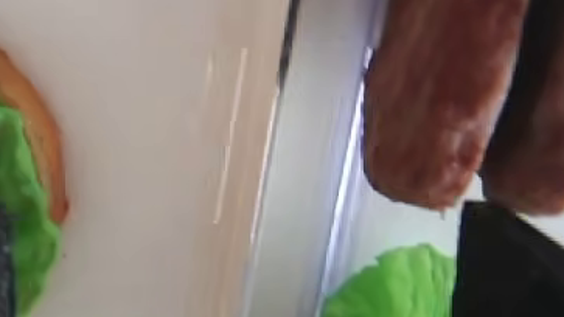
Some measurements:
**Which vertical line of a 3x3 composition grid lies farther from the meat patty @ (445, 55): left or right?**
Left

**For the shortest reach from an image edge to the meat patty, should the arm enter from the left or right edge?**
Right

